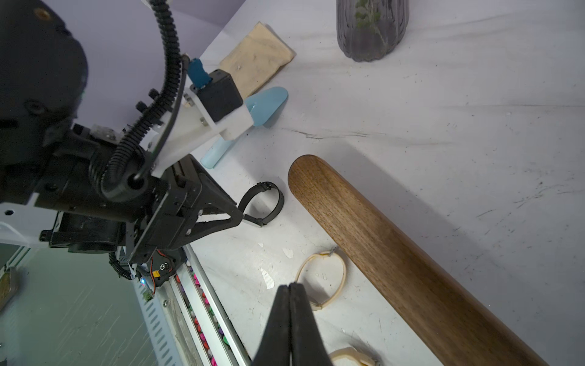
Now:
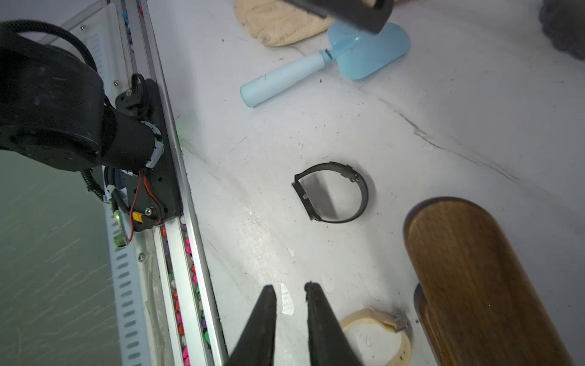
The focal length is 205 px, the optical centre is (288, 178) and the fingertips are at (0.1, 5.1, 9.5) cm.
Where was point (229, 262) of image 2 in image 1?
[224, 273]
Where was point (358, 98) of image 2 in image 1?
[270, 134]
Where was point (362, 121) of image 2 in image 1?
[276, 145]
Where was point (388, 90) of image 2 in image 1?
[284, 121]
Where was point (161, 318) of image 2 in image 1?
[189, 342]
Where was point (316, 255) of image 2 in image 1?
[275, 238]
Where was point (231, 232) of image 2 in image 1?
[220, 252]
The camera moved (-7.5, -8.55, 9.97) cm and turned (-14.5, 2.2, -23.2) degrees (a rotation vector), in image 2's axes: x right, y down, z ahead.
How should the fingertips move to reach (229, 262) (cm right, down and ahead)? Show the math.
Match in image 1: (224, 273)
Lens distortion: small
Without the rotation = (224, 273) rotated by (14.5, -2.2, 23.2) degrees = (199, 186)
Shift in y = 186 - 262 = -76 px
Pixels from centre = 186 - 178 = 8 px
Depth = (focal length * move down - pixels from centre * move ahead) / shift = (205 * (-8.55) - 8 * 9.97) / (-76) = (-1752.75 - 79.76) / (-76) = -1832.51 / (-76) = 24.1 cm
Right of the camera: about -6.9 cm
Down from the camera: about 9.1 cm
Offset = (right, down, depth) - fingertips = (-6.9, 9.1, 24.1) - (0.1, 5.1, 9.5) = (-7.0, 4.0, 14.6) cm
Between the fingers? no
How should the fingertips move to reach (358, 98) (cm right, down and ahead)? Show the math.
Match in image 1: (270, 134)
Lens distortion: small
Without the rotation = (270, 134) rotated by (14.5, -2.2, 23.2) degrees = (292, 71)
Shift in x = 292 - 358 = -66 px
Pixels from centre = 292 - 288 = 4 px
Depth = (focal length * move right - pixels from centre * move ahead) / shift = (205 * (-7.5) - 4 * 9.97) / (-66) = (-1537.5 - 39.88) / (-66) = -1577.38 / (-66) = 23.9 cm
Right of the camera: about 8.1 cm
Down from the camera: about -8.6 cm
Offset = (right, down, depth) - fingertips = (8.1, -8.6, 23.9) - (0.1, 5.1, 9.5) = (8.0, -13.7, 14.4) cm
Between the fingers? no
